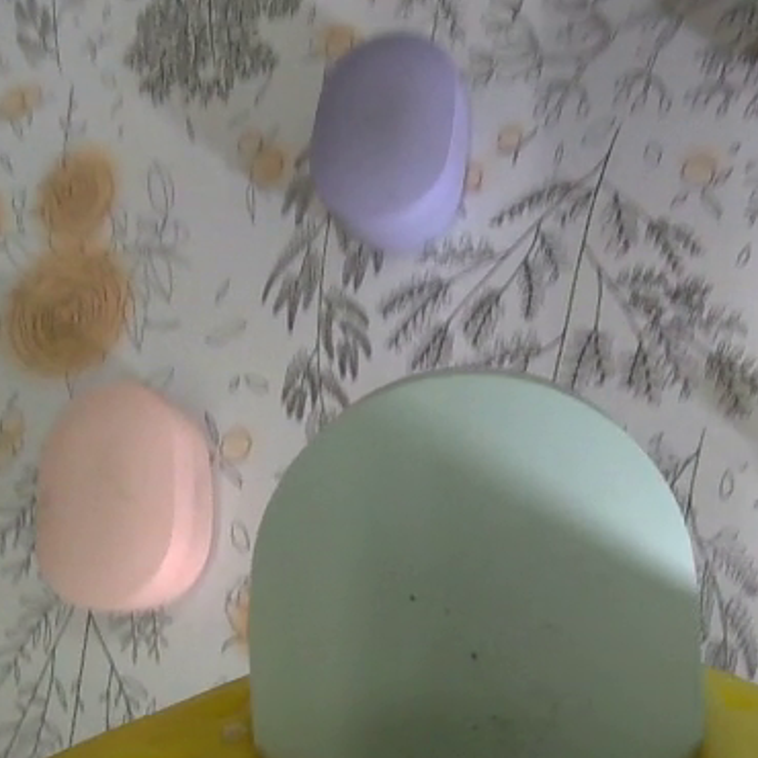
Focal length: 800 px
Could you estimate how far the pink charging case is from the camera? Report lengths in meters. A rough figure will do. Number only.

0.20

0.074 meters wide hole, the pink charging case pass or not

yes

